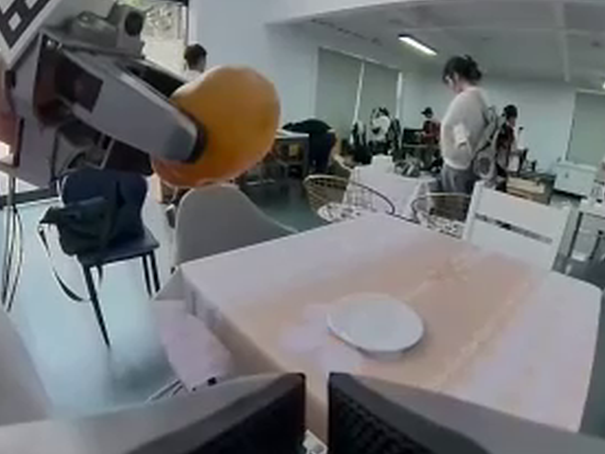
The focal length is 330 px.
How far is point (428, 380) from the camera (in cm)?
41.4
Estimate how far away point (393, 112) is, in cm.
618.0
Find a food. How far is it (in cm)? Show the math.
Pixel: (222, 126)
Endpoints: (207, 183), (236, 66)
Span in the image = sqrt((236 - 207)^2 + (183 - 66)^2) = 121 px
Actual span ≈ 7.0 cm
Depth = focal length * actual span / span in the image = 330 * 7.0 / 121 = 19.1 cm
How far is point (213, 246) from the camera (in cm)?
112.0
